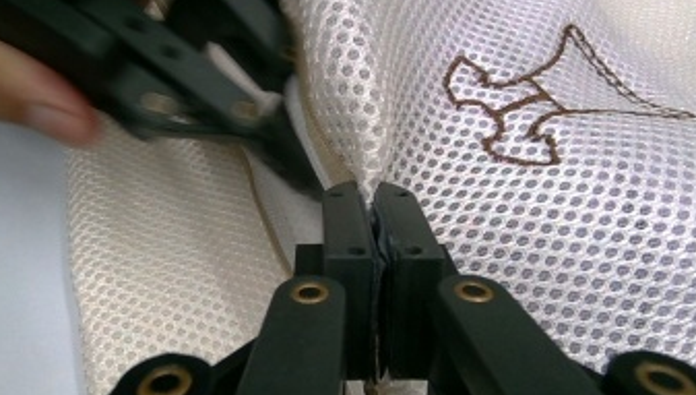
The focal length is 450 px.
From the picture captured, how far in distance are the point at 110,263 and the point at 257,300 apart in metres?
0.06

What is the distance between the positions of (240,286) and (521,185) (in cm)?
10.5

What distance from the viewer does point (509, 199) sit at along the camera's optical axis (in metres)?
0.12

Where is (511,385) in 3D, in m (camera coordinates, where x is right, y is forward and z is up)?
(0.018, 0.051, -0.021)

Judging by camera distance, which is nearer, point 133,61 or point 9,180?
point 133,61

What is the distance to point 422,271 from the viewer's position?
74mm

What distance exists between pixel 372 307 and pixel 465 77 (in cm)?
11.6

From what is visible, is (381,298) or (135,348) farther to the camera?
(135,348)

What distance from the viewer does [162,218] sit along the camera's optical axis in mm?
180

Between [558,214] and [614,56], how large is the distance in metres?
0.14

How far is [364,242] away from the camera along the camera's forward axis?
78 mm

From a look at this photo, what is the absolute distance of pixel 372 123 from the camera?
10.5 cm

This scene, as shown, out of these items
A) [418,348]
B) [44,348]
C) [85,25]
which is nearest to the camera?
[418,348]

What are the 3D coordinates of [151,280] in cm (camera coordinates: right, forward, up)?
(-7.4, 16.7, -3.1)

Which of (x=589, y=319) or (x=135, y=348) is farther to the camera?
(x=135, y=348)

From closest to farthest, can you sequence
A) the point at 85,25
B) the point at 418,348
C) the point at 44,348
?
the point at 418,348
the point at 85,25
the point at 44,348

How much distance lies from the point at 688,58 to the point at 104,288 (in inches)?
12.56

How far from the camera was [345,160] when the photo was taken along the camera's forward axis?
0.372 ft

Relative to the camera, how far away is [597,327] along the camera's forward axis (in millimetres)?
108

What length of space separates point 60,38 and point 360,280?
0.09 metres

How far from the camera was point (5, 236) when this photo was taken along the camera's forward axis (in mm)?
168

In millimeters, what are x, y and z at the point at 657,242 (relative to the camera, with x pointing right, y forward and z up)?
(75, 112, -11)

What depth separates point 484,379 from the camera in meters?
0.05
